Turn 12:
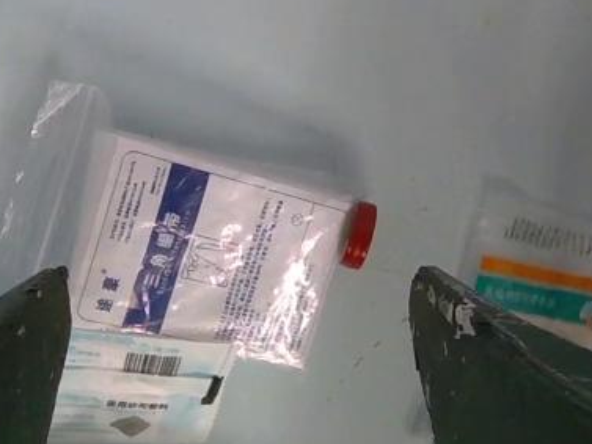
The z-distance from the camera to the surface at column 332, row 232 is 248 mm.
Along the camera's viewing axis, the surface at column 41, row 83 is 224 mm out.
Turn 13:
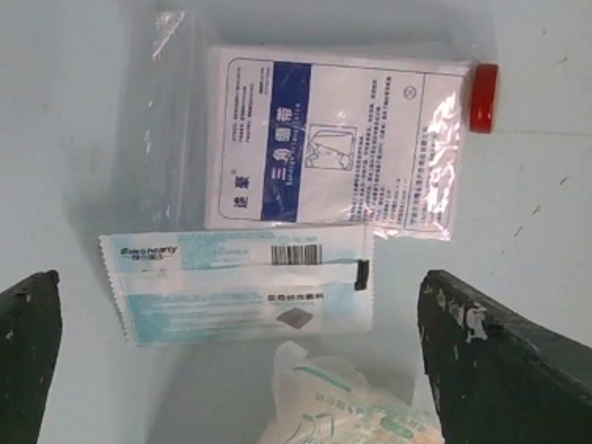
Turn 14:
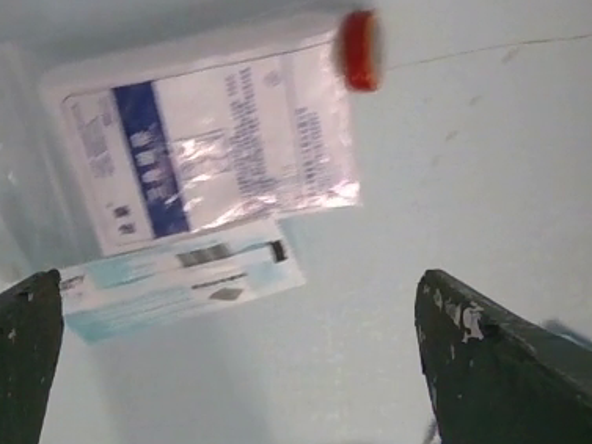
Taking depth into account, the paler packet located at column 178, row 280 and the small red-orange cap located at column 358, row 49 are 112 mm apart.
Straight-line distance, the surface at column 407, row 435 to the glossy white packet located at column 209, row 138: 205 mm.
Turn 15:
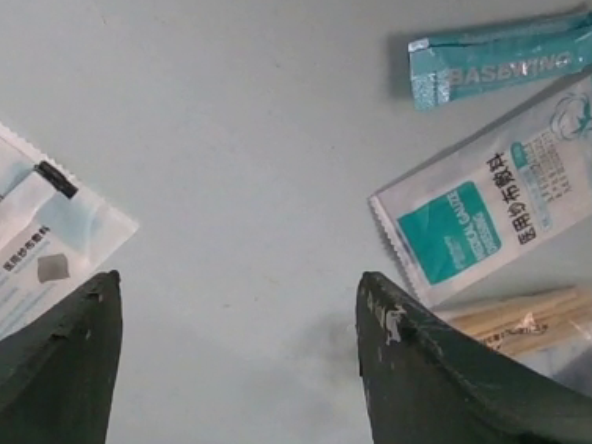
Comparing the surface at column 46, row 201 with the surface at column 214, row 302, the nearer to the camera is the surface at column 46, row 201.
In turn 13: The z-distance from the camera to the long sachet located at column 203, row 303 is 274 mm.
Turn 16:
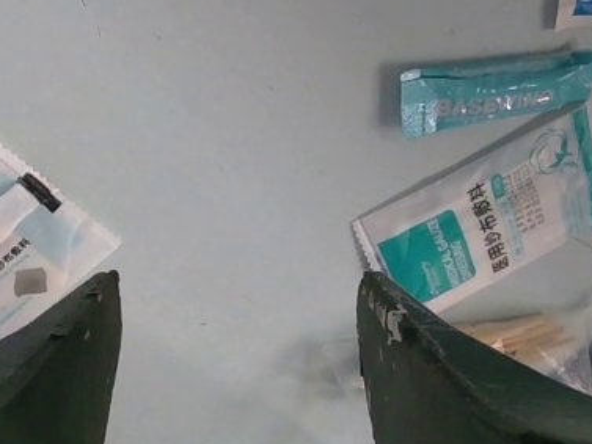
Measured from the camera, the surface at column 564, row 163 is 267 mm away.
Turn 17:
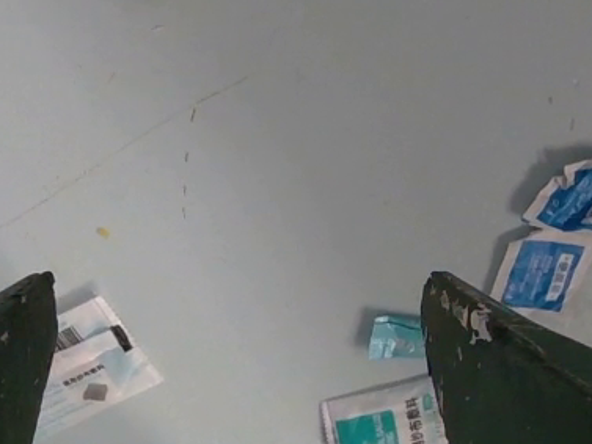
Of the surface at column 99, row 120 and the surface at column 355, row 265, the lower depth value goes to the surface at column 99, row 120.
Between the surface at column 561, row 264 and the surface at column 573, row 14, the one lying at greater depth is the surface at column 561, row 264.
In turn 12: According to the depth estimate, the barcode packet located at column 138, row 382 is 238 mm from the camera.
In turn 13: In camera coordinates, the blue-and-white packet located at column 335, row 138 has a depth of 244 mm.
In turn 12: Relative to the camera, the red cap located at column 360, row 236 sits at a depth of 252 mm.
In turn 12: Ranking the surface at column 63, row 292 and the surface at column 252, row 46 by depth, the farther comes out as the surface at column 252, row 46.
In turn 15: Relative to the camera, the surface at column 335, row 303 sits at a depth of 272 mm.
